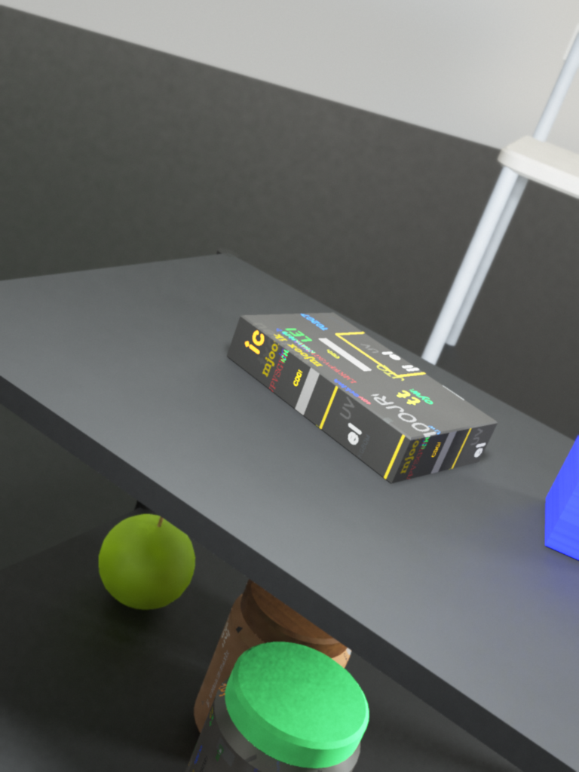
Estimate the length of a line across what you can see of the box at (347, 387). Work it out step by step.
Actual size: about 13.3 cm
Endpoints: (241, 316), (463, 465)
Size in pixels = sqrt((463 - 241)^2 + (465 - 316)^2) = 267 px
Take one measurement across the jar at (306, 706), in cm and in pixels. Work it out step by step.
Actual size: about 7.0 cm
Endpoints: (211, 706), (367, 706)
Size in pixels = 367 - 211 = 156 px
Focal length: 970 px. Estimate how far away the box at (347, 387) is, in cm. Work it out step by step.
Distance from the camera = focal length * actual size / size in pixels = 970 * 13.3 / 267 = 48.3 cm
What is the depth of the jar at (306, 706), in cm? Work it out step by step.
Distance from the camera = focal length * actual size / size in pixels = 970 * 7.0 / 156 = 43.5 cm
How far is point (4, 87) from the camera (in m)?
2.877
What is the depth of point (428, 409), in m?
0.464
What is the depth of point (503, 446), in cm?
52.1
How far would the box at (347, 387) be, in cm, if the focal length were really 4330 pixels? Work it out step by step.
Distance from the camera = focal length * actual size / size in pixels = 4330 * 13.3 / 267 = 215.7 cm
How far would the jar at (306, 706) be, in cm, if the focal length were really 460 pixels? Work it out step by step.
Distance from the camera = focal length * actual size / size in pixels = 460 * 7.0 / 156 = 20.6 cm
